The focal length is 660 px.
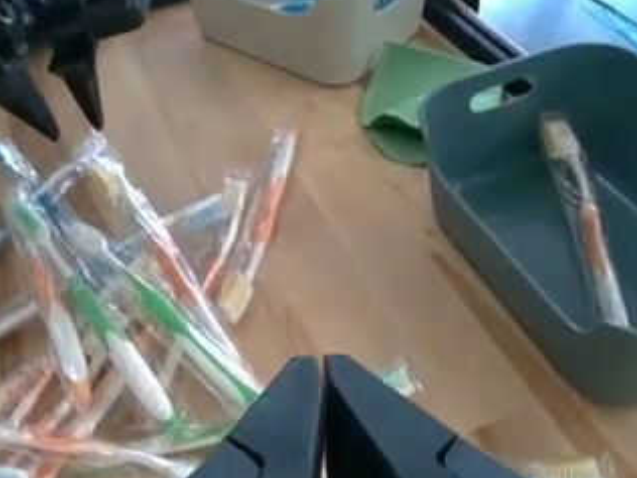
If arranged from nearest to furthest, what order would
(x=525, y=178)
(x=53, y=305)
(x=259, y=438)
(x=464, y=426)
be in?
1. (x=259, y=438)
2. (x=464, y=426)
3. (x=53, y=305)
4. (x=525, y=178)

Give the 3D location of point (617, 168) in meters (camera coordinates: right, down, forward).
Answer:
(0.189, -0.044, 0.432)

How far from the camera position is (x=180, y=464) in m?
0.301

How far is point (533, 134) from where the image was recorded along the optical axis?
44.2 centimetres

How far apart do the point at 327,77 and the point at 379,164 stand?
10.3 centimetres

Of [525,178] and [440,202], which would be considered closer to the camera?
[440,202]

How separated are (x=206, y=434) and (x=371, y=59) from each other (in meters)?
0.339

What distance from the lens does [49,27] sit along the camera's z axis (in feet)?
1.253

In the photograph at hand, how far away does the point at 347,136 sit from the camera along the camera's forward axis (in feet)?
1.624

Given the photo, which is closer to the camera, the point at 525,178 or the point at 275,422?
the point at 275,422

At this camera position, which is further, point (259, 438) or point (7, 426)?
point (7, 426)

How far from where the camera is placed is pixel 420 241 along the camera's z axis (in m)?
0.419

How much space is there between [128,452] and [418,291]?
0.187 meters

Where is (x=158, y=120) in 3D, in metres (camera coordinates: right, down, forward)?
(-0.130, -0.096, 0.520)

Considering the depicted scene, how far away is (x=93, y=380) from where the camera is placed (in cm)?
33.8

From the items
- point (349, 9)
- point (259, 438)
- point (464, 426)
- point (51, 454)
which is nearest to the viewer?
point (259, 438)

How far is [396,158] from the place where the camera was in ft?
1.545

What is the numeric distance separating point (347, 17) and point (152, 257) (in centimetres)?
23.8

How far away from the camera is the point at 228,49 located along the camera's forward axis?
1.924 ft

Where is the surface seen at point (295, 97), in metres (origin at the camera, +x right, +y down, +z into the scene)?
(-0.020, -0.113, 0.531)

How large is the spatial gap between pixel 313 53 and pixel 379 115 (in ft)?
0.277

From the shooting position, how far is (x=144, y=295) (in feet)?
1.165

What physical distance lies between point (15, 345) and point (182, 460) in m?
0.138
